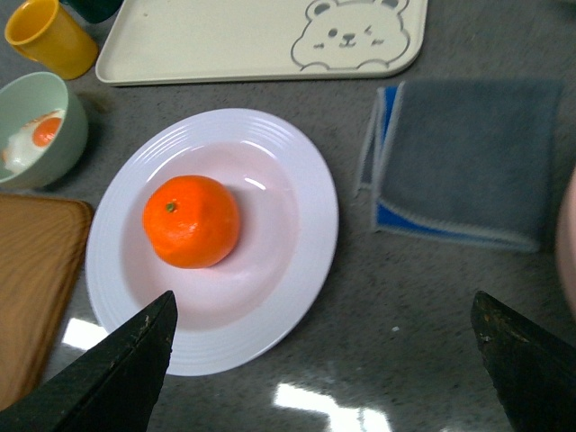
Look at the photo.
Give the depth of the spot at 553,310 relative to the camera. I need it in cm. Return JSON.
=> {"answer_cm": 22.5}
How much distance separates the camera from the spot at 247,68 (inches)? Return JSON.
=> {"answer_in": 14.9}
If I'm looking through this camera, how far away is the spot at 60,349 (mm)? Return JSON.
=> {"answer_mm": 319}
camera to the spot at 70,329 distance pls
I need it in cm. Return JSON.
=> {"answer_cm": 32.3}
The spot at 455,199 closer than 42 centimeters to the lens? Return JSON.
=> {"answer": true}
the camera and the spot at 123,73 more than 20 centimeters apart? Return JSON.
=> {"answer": true}
